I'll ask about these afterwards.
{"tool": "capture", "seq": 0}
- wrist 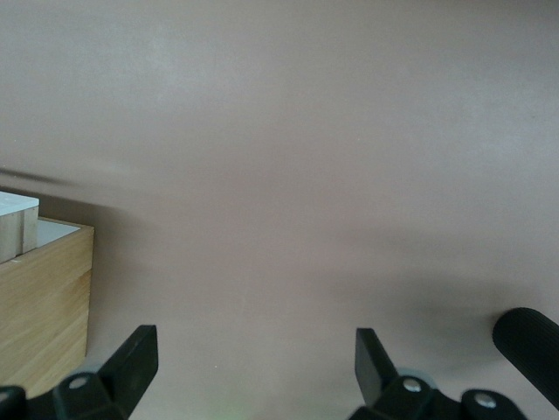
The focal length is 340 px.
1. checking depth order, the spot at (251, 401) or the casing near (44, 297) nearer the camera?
The casing near (44, 297)
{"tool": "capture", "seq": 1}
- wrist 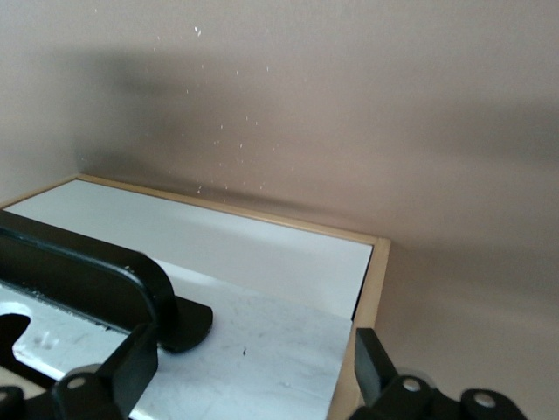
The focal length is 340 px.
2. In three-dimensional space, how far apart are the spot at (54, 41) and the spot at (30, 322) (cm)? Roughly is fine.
26 cm
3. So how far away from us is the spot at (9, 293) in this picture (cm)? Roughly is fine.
20 cm
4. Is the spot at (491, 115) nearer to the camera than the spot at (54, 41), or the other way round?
The spot at (491, 115)
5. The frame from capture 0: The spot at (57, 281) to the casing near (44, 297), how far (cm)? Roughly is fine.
3 cm
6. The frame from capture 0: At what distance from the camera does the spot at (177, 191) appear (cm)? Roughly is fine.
54 cm
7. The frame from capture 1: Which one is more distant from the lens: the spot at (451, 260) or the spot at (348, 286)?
The spot at (451, 260)
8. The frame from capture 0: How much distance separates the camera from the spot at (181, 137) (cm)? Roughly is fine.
52 cm
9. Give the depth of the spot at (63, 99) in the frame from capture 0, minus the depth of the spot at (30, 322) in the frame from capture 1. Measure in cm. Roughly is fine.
33 cm
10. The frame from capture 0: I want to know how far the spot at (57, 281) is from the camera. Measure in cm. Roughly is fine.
48 cm
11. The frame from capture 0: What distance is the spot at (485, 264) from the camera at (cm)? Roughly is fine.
56 cm
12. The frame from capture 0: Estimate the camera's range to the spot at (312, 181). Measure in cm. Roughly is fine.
53 cm
